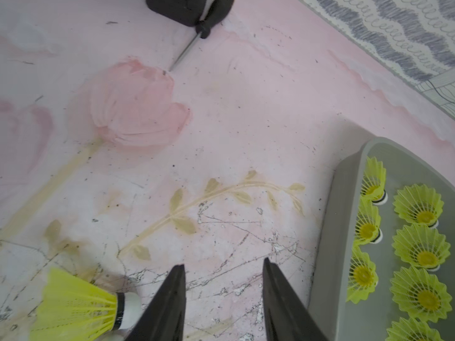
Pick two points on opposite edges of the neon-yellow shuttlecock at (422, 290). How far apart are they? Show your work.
True span ≈ 6.2 cm
Edge pixels: (409, 315), (432, 274)
Span in pixels = √((432 − 409)² + (315 − 274)²) = 47 px
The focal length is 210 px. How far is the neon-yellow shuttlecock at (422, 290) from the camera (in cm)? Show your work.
Depth = focal length × true span ÷ span in pixels = 210 × 6.2 ÷ 47 = 27.7 cm
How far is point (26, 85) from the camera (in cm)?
21.5
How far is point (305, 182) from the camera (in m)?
0.312
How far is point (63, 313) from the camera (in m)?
0.149
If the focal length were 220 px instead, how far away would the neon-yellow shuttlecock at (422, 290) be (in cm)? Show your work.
Depth = focal length × true span ÷ span in pixels = 220 × 6.2 ÷ 47 = 29.0 cm
